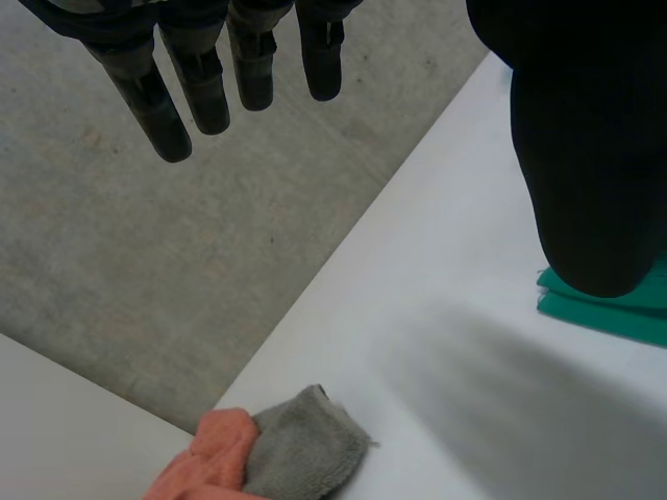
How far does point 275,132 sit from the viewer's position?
677mm

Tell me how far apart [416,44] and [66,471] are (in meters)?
0.815

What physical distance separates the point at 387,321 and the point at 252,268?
336 millimetres

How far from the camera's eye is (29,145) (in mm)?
586

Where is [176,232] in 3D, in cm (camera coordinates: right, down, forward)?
(-25.6, -3.4, 66.1)

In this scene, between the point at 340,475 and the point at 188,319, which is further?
the point at 188,319

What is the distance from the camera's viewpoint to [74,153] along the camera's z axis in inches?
23.75

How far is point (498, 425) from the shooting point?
0.254 metres

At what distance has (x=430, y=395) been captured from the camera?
31.6 centimetres

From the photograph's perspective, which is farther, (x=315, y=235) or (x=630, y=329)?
(x=315, y=235)

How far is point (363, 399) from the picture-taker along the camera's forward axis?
0.381 m

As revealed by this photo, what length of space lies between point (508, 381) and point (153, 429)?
0.590 m

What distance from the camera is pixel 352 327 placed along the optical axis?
19.22 inches

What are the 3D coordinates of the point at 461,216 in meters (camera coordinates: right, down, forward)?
(0.140, -0.041, 0.452)

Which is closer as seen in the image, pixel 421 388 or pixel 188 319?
pixel 421 388

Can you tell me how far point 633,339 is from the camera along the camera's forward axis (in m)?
0.224

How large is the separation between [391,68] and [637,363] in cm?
62.8

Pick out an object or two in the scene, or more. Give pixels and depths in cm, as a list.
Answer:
- grey cloth (305, 446): 33.1 cm
